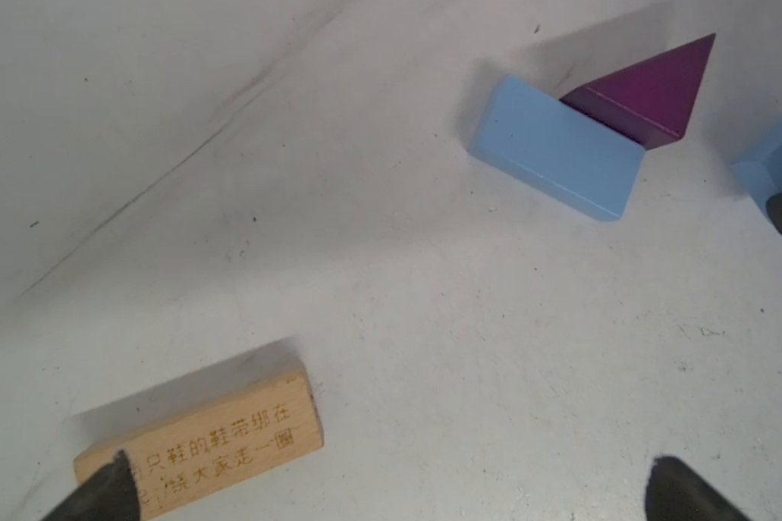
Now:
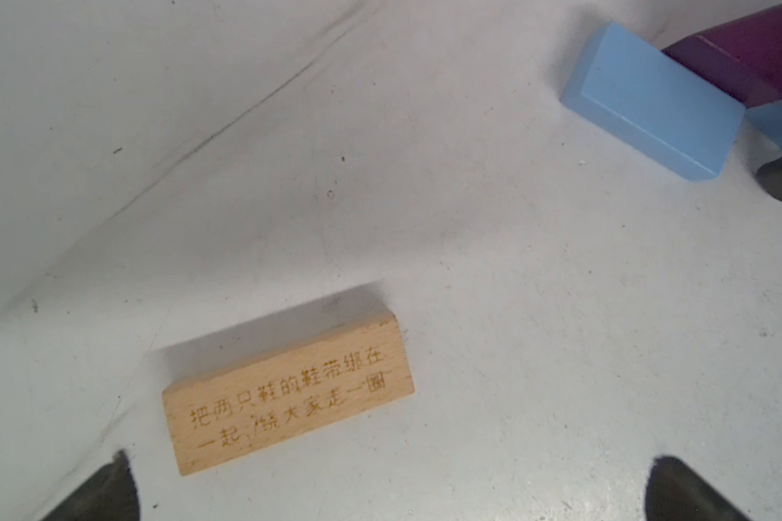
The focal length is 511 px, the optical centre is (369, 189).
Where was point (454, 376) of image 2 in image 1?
[370, 426]
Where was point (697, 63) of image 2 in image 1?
[594, 110]
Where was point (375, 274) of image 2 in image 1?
[288, 329]
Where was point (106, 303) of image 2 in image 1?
[25, 372]
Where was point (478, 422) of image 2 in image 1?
[395, 471]
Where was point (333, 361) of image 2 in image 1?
[241, 420]
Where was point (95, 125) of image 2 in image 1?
[12, 200]
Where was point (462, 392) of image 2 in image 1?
[378, 441]
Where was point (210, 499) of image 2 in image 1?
out of view
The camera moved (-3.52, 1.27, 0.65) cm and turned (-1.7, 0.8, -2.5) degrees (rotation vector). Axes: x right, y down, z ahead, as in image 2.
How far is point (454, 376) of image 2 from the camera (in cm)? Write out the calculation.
In image 1: (370, 426)
Lens distortion: small, but non-square pixels can throw off triangulation
Depth by eye: about 17.9 cm
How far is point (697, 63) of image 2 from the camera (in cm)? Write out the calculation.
In image 1: (594, 110)
Lens distortion: small
With the camera's turn undone = (594, 110) rotated by (1.7, -0.8, 2.5) degrees = (590, 105)
Shift in x = 590 - 697 = -107 px
Pixels from centre = 590 - 369 = 221 px
Depth = (focal length * move right - pixels from centre * move ahead) / shift = (511 * (-3.52) - 221 * 0.65) / (-107) = (-1798.72 - 143.65) / (-107) = -1942.37 / (-107) = 18.2 cm
